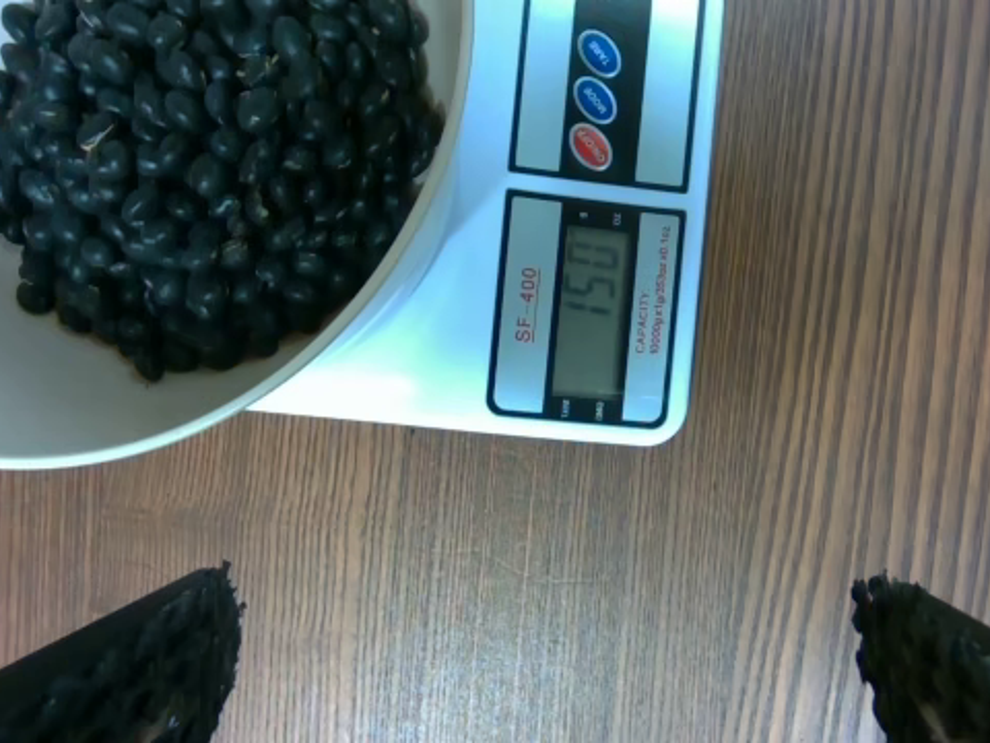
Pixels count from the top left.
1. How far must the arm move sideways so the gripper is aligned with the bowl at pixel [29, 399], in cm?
I'd say 12.1 cm to the left.
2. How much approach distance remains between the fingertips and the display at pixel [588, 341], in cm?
About 11.7 cm.
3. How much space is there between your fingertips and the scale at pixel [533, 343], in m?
About 0.116 m.
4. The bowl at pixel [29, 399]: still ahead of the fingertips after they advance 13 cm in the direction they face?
nope
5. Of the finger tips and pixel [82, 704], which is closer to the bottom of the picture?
Pixel [82, 704] is closer to the bottom edge than the finger tips.
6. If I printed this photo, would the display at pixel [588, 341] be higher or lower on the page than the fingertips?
In the photo, the display at pixel [588, 341] appears higher than the fingertips.
